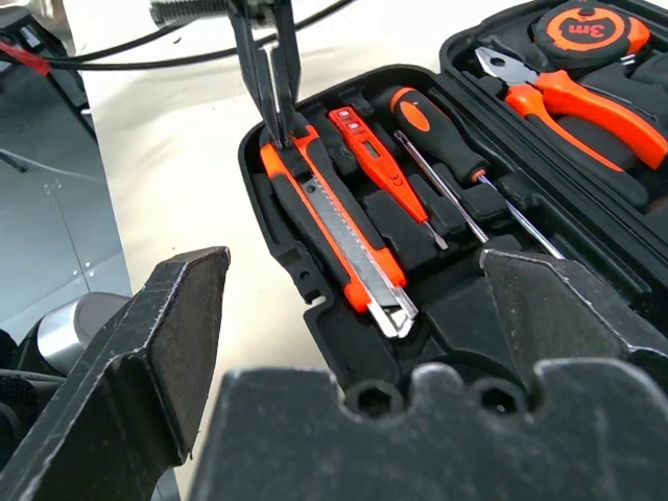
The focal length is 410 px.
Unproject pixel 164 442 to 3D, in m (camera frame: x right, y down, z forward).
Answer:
(-0.026, 0.031, 0.066)

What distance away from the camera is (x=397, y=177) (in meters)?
0.231

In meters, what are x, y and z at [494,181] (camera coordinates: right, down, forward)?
(0.093, -0.039, 0.229)

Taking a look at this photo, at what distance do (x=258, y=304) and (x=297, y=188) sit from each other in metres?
0.066

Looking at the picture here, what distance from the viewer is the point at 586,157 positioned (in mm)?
214

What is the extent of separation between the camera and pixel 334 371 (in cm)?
17.1

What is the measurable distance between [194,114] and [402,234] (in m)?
0.208

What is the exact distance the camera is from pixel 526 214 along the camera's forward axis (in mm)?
210

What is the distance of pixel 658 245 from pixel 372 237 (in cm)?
12.5

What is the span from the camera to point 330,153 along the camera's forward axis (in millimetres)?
249

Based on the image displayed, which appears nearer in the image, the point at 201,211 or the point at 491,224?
the point at 491,224

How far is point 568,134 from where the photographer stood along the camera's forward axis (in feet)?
0.746

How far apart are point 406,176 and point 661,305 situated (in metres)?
0.131

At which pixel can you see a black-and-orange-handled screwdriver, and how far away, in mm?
[427, 116], 248 mm

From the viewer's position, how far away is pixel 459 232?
0.208 metres

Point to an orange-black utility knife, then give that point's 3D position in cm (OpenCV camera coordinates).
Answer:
[334,214], at (0.4, -1.8, 21.1)

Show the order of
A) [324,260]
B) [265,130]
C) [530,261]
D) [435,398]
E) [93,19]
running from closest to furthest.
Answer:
[435,398], [530,261], [324,260], [265,130], [93,19]

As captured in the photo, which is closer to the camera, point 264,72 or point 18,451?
point 18,451

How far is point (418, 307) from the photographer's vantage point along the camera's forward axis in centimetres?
19.3
